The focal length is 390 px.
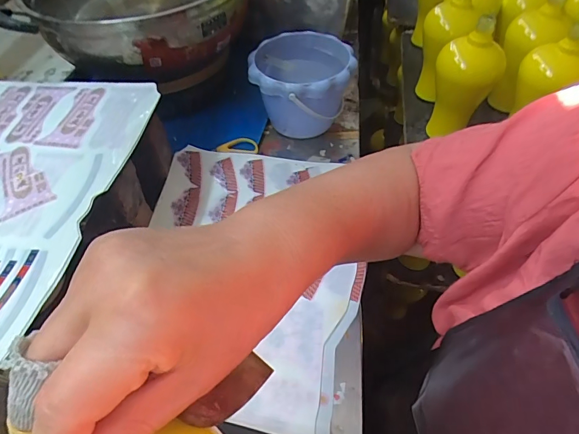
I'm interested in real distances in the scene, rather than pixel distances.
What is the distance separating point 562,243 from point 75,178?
412mm

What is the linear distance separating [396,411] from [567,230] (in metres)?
0.253

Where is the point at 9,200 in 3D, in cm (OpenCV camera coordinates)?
(-27.5, -1.6, 38.0)

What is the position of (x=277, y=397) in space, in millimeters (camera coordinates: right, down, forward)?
(-12, 177, 380)

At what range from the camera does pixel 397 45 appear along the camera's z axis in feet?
4.210

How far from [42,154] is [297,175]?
32.2cm

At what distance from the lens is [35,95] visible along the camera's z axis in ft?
1.598

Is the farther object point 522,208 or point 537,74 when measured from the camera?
point 537,74

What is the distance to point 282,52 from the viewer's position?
0.623 meters

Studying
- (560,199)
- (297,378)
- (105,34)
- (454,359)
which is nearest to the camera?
(560,199)

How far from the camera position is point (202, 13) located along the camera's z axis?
20.99 inches

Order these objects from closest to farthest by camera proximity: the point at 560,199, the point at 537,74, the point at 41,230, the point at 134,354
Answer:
the point at 134,354, the point at 560,199, the point at 41,230, the point at 537,74

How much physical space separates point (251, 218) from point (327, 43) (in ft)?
1.621

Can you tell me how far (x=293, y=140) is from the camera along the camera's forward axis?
0.628 m

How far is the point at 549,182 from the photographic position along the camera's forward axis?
0.220 m

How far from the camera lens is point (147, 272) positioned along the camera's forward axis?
0.134 m

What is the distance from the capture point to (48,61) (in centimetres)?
69.8

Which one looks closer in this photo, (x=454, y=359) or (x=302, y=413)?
(x=454, y=359)

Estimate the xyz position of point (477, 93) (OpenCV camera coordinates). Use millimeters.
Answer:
(305, -201, 628)

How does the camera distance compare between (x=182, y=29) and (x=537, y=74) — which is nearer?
(x=182, y=29)

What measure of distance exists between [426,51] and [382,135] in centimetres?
52.0

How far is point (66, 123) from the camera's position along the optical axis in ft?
1.472

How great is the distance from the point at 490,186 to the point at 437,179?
39 millimetres
